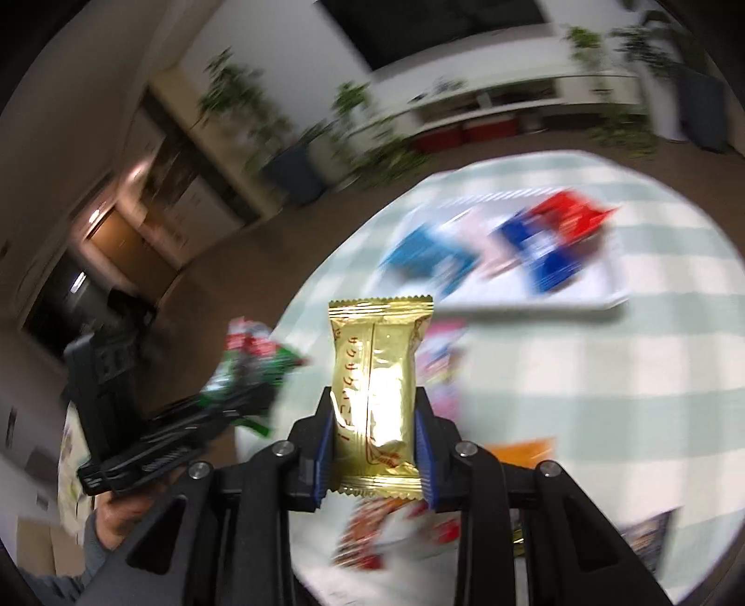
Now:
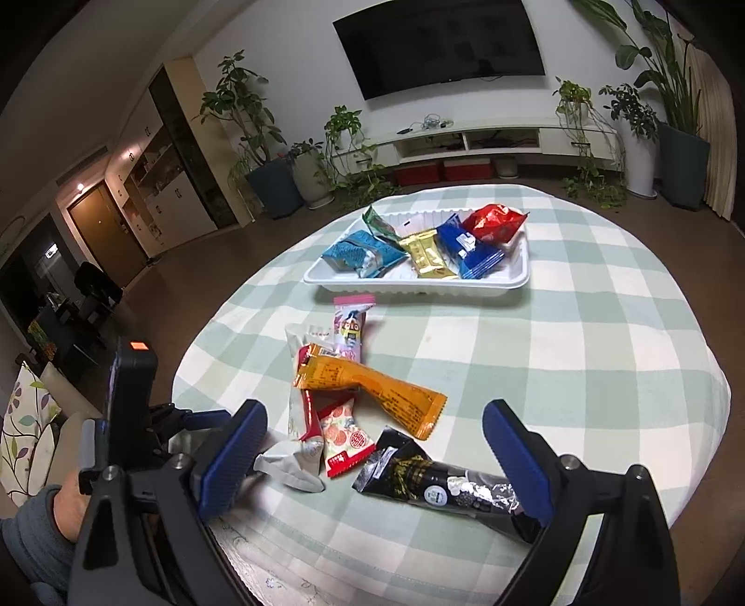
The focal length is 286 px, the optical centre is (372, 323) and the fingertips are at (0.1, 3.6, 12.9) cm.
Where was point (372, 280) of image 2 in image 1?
[453, 300]
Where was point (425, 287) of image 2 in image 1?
[516, 306]
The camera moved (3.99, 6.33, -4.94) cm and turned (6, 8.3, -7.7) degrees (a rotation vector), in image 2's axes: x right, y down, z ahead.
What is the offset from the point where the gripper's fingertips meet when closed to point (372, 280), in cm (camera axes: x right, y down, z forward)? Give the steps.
Same point in image 1: (453, 300)
Lens distortion: small
With the camera's turn undone = (453, 300) rotated by (-6, -8.3, 7.7) degrees = (410, 338)
Disparity in y = 338 − 280 = 58 px
Pixels from centre = 338 − 323 = 15 px
Depth = (focal length × move down − pixels from centre × move ahead) ÷ disparity = (286 × 6.33 − 15 × (-4.94)) ÷ 58 = (1810.38 − (-74.1)) ÷ 58 = 1884.48 ÷ 58 = 32.5 cm
Right of the camera = (x − centre x) × depth ÷ focal length = (372 − 372) × 32.5 ÷ 286 = 0.0 cm
Down from the camera = (y − centre y) × depth ÷ focal length = (280 − 323) × 32.5 ÷ 286 = -4.9 cm
From the fingertips = (right, down, depth) − fingertips = (0.0, -4.9, 32.5) − (0.1, 3.6, 12.9) = (-0.1, -8.5, 19.6) cm
Between the fingers? no
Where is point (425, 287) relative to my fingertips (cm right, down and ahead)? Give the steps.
Same point in image 1: (516, 306)
Lens distortion: small
With the camera's turn undone = (516, 306) rotated by (-6, -8.3, 7.7) degrees = (467, 352)
Disparity in y = 352 − 287 = 65 px
Pixels from centre = 352 − 323 = 29 px
Depth = (focal length × move down − pixels from centre × move ahead) ÷ disparity = (286 × 6.33 − 29 × (-4.94)) ÷ 65 = (1810.38 − (-143.26)) ÷ 65 = 1953.64 ÷ 65 = 30.1 cm
Right of the camera = (x − centre x) × depth ÷ focal length = (425 − 372) × 30.1 ÷ 286 = 5.6 cm
Down from the camera = (y − centre y) × depth ÷ focal length = (287 − 323) × 30.1 ÷ 286 = -3.8 cm
From the fingertips = (right, down, depth) − fingertips = (5.6, -3.8, 30.1) − (0.1, 3.6, 12.9) = (5.5, -7.4, 17.2) cm
Between the fingers? no
